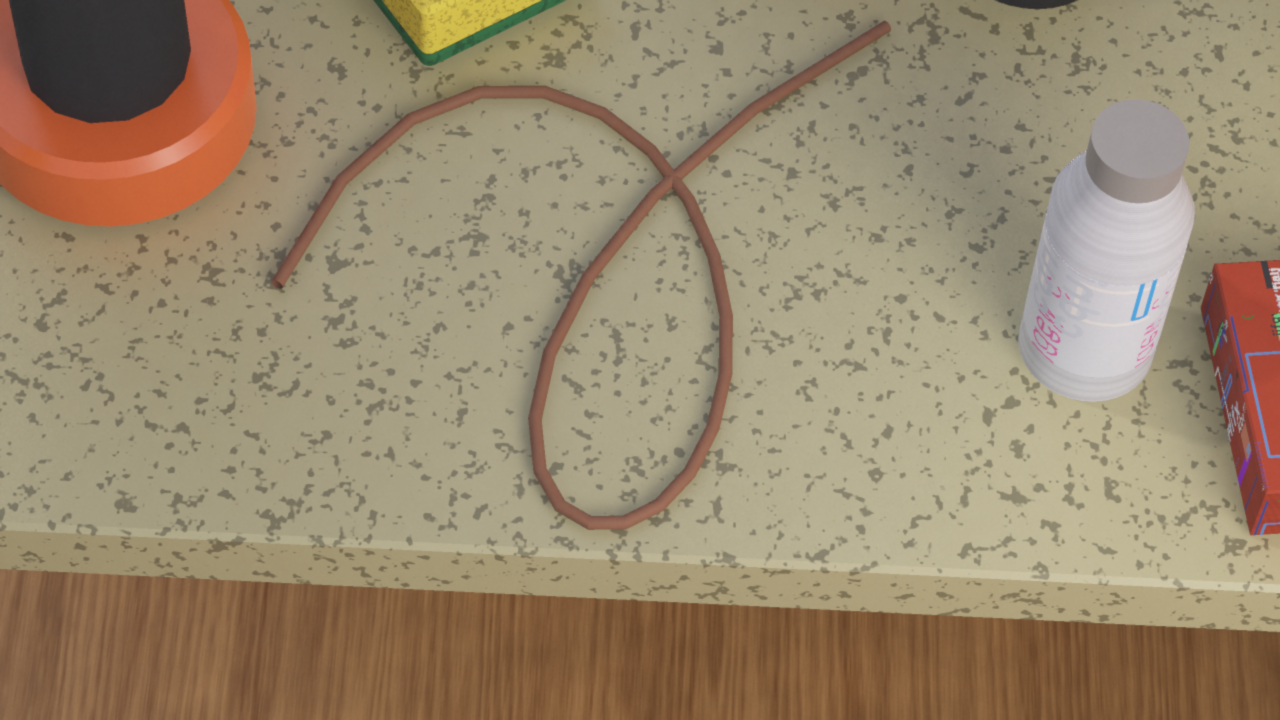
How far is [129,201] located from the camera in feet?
3.622

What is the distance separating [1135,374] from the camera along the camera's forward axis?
1.088m

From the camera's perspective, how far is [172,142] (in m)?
1.096

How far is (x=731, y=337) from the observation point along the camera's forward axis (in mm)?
1098

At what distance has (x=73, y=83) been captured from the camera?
1082 millimetres

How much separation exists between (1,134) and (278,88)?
4.11 inches

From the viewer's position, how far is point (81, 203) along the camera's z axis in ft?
3.621

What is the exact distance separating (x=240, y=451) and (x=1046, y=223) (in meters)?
0.270

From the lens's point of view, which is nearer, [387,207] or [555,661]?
[387,207]

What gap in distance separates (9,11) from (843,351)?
30.6 centimetres

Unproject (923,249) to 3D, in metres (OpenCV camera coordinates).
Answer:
(0.097, -0.038, 1.124)

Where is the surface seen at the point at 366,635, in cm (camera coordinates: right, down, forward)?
(-15.4, 15.5, 186.4)

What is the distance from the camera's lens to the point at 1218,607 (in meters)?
1.068

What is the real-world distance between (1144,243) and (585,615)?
2.926 ft

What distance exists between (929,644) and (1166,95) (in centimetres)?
75.3

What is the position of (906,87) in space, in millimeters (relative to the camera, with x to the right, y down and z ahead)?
(94, -96, 1161)

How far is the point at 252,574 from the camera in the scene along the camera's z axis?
42.33 inches

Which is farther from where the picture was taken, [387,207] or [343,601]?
[343,601]

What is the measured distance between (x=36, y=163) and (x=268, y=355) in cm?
10.0

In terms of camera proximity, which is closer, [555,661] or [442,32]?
[442,32]

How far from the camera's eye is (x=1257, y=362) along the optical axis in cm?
107.0
